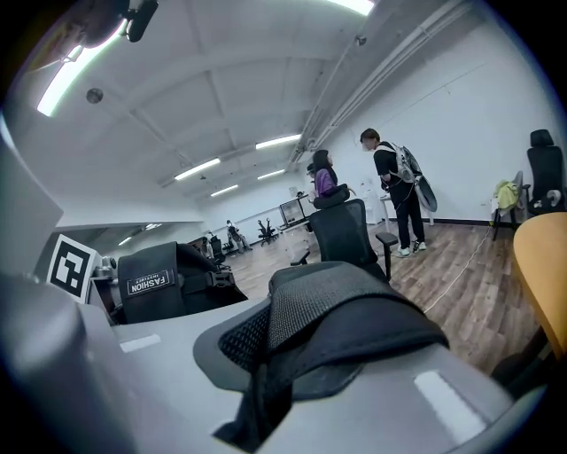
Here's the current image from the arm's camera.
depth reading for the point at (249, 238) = 5.91 meters
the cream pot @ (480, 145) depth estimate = No cream pot in view
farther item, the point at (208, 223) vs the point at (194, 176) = The point at (208, 223)
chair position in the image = (346, 231)
